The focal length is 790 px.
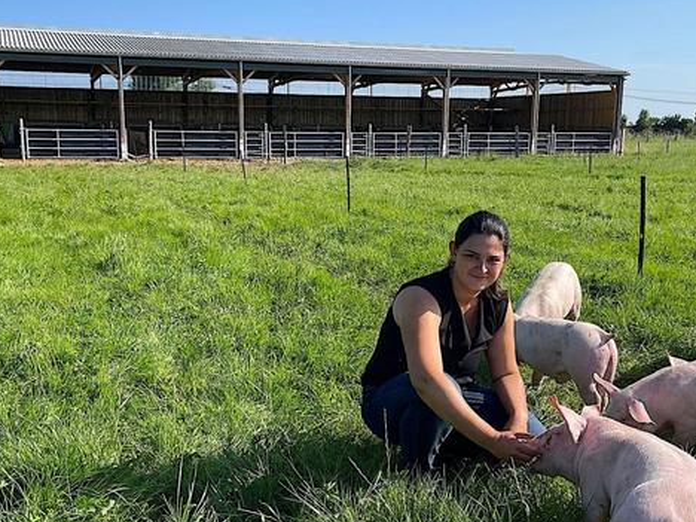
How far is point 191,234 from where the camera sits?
30.2ft

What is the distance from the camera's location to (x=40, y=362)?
4.77 metres

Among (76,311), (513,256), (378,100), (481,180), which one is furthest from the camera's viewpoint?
(378,100)

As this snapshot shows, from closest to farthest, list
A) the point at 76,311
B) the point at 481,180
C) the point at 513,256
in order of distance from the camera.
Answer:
the point at 76,311, the point at 513,256, the point at 481,180

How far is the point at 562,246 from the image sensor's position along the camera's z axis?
28.6 ft

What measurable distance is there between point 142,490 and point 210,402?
1.15 m

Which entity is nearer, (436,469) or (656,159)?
(436,469)

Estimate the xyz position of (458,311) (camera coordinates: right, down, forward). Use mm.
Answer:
(476, 218, 3388)

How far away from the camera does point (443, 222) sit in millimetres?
10398

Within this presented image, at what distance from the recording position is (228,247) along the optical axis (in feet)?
28.0

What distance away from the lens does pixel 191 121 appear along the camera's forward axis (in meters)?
30.5

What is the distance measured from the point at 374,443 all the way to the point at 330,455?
267 mm

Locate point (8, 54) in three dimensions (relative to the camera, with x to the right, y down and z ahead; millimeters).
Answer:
(-9540, -5790, 22523)

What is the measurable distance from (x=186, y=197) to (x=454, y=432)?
1025cm

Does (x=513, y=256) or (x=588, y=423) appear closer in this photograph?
(x=588, y=423)

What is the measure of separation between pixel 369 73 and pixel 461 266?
83.3 ft

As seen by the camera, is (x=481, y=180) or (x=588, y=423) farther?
(x=481, y=180)

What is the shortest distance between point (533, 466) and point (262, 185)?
1241 centimetres

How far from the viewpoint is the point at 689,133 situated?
186 ft

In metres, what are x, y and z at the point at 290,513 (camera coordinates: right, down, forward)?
(-0.23, 1.00, 3.07)

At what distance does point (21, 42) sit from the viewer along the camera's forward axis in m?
24.0

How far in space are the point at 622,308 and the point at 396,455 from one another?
11.0 feet

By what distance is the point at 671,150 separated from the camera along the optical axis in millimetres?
30326
